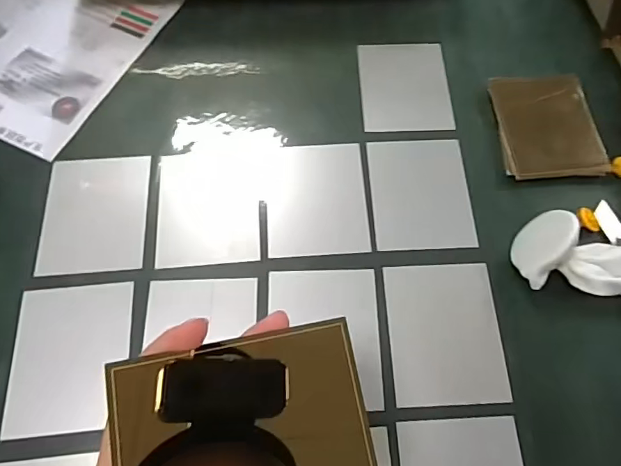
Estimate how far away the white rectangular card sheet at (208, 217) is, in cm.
39.2
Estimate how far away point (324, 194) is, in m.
0.390
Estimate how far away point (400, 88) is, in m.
0.438
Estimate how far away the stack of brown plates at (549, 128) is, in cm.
41.9
